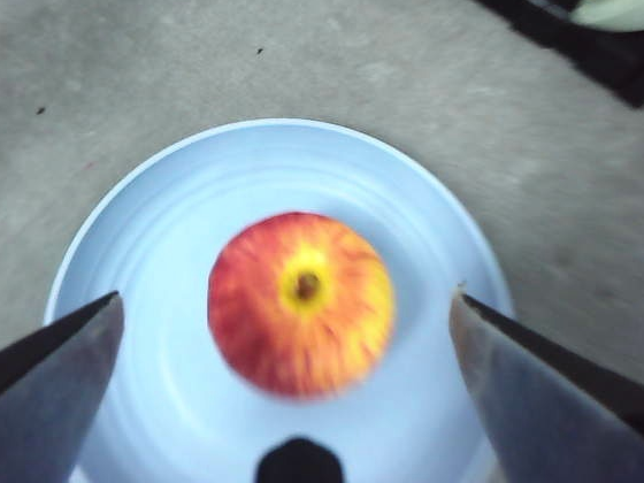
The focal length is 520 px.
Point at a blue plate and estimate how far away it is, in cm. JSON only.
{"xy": [179, 420], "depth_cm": 23.5}
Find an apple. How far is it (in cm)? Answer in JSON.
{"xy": [301, 305], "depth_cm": 18.1}
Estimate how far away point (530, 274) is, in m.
0.253
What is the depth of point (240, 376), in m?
0.186
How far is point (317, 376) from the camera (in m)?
0.179
